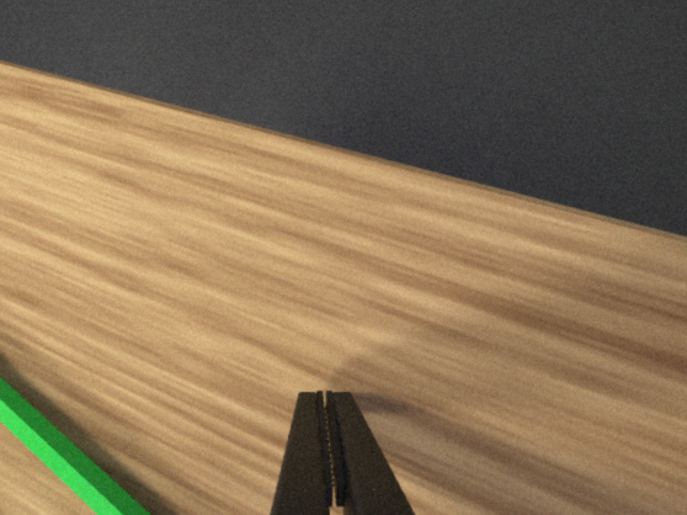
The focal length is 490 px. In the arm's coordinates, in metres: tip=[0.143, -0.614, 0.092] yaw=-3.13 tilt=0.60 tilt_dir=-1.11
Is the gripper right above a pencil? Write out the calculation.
Pencil: pixel (32, 428)
Where the gripper would land if it went straight down: (326, 398)
Gap right in the image ≈ -0.085 m
Gap up in the image ≈ -0.010 m
Image right, in the arm's axes = (cos(yaw), sin(yaw)) = (cos(-3.13), sin(-3.13)) = (-1.000, -0.012)
Image up, in the arm's axes = (-sin(yaw), cos(yaw)) = (0.012, -1.000)
Move = gap right × image right + gap up × image up = -0.085 × (-1.000, -0.012) + (-0.010) × (0.012, -1.000) = (0.085, 0.011) m
New position = tip + move = (0.143, -0.614) + (0.085, 0.011) = (0.228, -0.603) m
Length of the move = √(0.085² + 0.011²) = 0.086 m
Lined up (within 0.02 m)? 0.086 ≥ 0.02, so no
